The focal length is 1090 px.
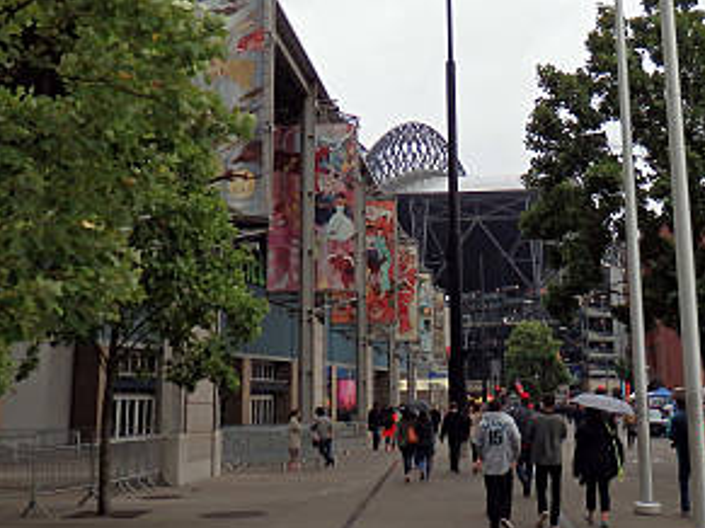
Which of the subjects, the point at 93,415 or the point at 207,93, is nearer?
the point at 207,93

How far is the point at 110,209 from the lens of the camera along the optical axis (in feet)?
27.4

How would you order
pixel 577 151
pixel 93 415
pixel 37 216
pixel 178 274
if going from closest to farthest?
pixel 37 216 → pixel 178 274 → pixel 577 151 → pixel 93 415

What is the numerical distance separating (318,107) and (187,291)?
112 ft

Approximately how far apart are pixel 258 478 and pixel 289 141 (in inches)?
735

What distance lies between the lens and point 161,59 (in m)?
8.19

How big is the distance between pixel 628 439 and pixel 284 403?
16.0 meters

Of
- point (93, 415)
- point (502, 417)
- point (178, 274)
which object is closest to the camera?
point (502, 417)

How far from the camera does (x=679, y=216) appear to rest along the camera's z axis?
12987mm

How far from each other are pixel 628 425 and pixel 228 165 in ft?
98.4

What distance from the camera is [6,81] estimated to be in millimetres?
8331

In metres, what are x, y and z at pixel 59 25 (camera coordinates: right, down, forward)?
(-2.15, -1.77, 8.27)

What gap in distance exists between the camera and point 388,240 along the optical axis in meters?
57.9

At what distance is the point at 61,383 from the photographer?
35.6m

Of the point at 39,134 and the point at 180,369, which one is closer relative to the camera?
the point at 39,134

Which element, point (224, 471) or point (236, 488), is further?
point (224, 471)

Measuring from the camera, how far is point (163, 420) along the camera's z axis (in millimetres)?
28504

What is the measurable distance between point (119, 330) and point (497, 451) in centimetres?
837

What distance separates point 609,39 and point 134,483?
641 inches

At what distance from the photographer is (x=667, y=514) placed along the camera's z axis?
16586 millimetres

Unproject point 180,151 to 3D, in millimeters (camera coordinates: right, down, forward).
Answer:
(-1386, -929, 9106)

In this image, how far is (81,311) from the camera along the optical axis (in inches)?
357

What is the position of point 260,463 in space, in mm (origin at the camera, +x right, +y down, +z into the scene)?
(-2808, 6234, 35816)
